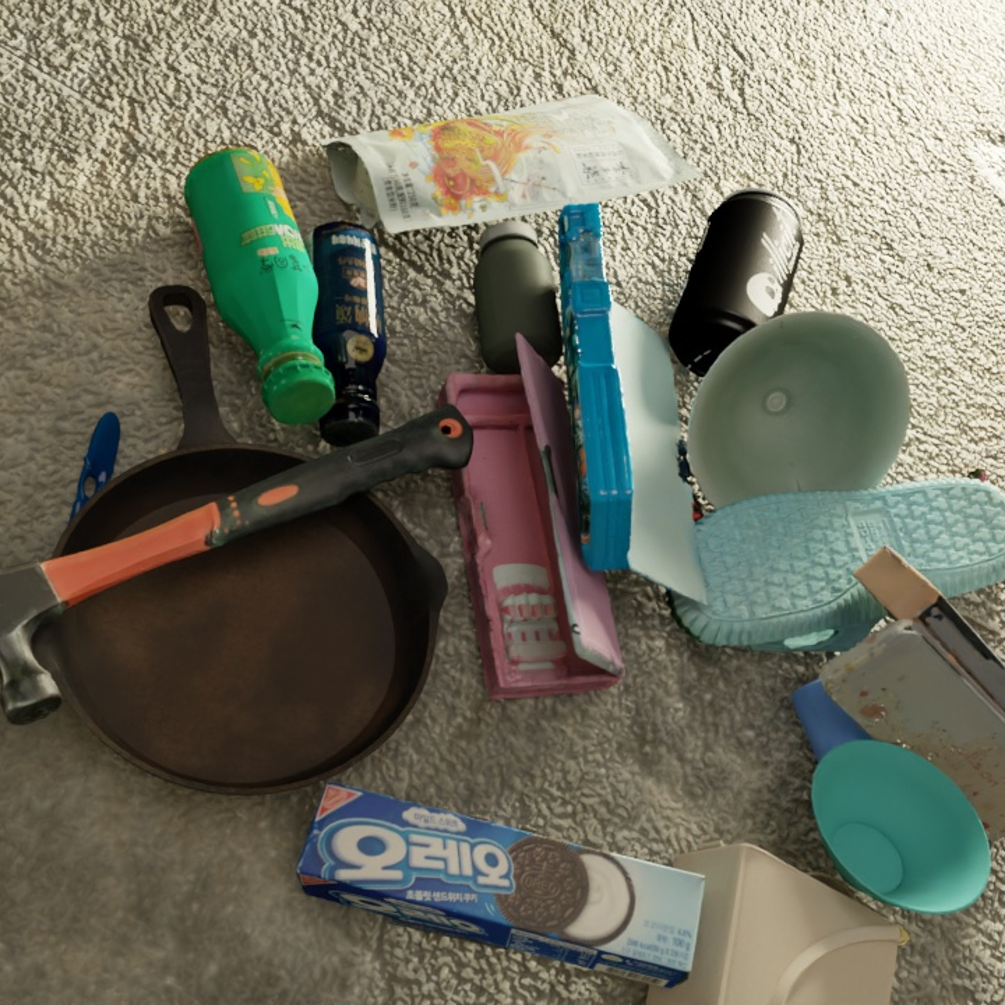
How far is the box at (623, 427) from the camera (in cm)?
87.4
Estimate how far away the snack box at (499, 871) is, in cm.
73.1
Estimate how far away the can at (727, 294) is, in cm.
100.1
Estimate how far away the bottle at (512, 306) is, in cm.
93.8
